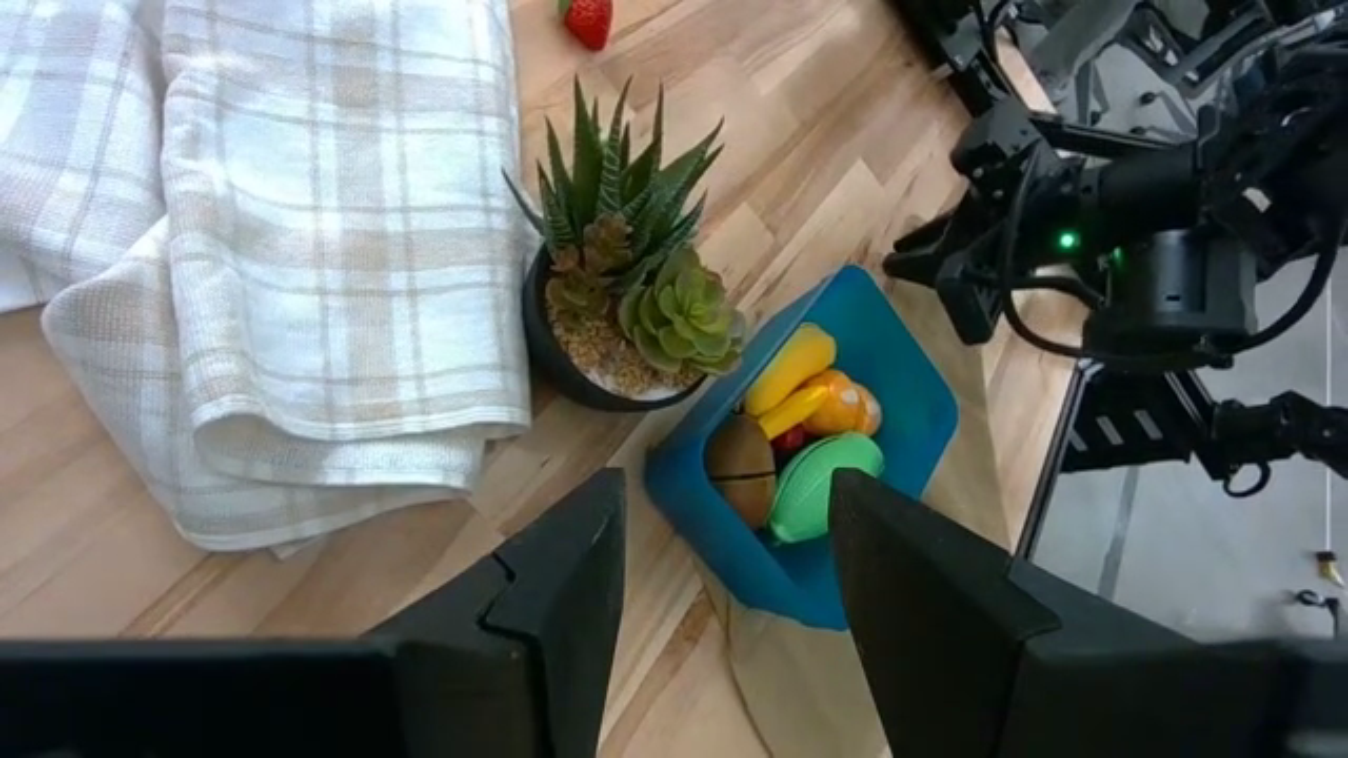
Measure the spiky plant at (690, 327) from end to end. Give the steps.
True size ≈ 5.6 cm
Edge pixels: (652, 282), (728, 372)
Size in pixels = √((728 − 652)² + (372 − 282)²) = 118 px
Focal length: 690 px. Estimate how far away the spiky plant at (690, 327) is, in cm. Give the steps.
Distance = focal length × true size / size in pixels = 690 × 5.6 / 118 = 32.7 cm
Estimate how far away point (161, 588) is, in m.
0.247
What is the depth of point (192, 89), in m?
0.267
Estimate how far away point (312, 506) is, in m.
0.262
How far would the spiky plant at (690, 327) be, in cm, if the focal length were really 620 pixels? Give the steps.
Distance = focal length × true size / size in pixels = 620 × 5.6 / 118 = 29.4 cm
